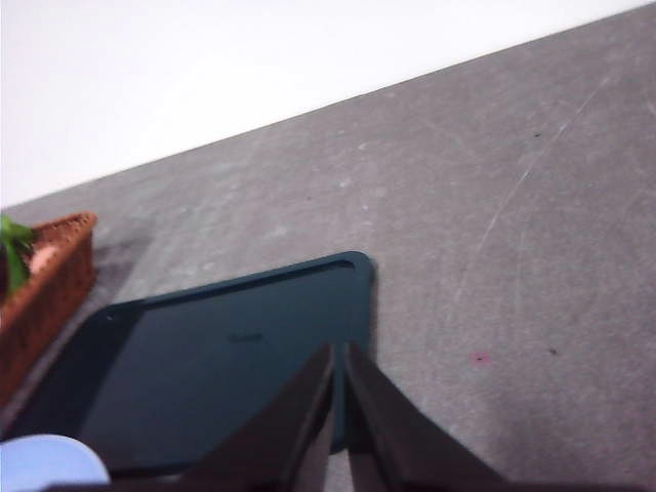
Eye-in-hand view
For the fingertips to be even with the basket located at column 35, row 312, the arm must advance 23.6 centimeters.
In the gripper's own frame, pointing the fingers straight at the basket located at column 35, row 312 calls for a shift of 25.0 centimeters left and 12.0 centimeters down.
